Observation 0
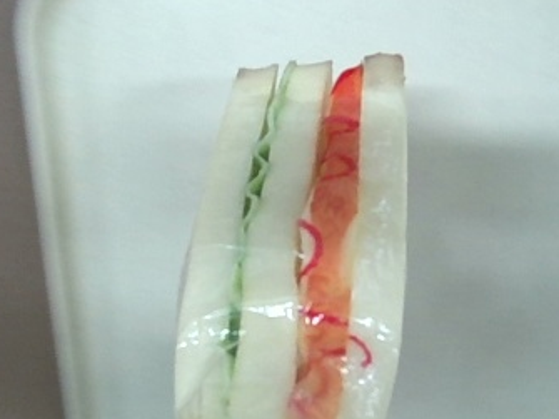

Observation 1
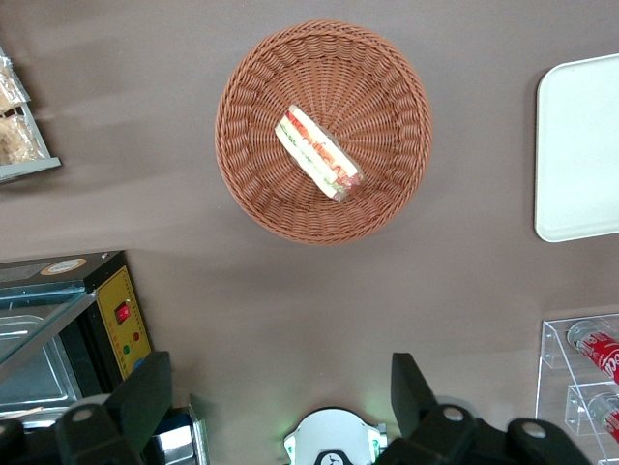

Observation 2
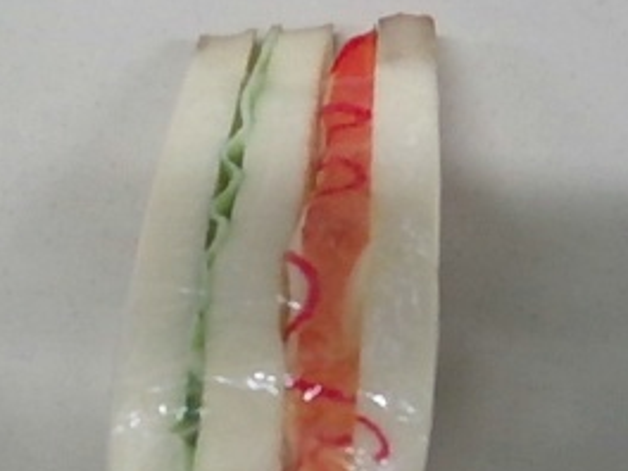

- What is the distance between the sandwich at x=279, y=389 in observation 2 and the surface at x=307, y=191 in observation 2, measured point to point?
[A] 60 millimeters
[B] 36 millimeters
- B
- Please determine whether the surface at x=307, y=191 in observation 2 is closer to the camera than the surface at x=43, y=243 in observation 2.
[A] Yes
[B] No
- A
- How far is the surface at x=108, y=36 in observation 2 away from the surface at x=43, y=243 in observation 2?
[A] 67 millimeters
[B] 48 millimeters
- B
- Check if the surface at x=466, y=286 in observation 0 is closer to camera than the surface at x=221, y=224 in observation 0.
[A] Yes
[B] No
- B
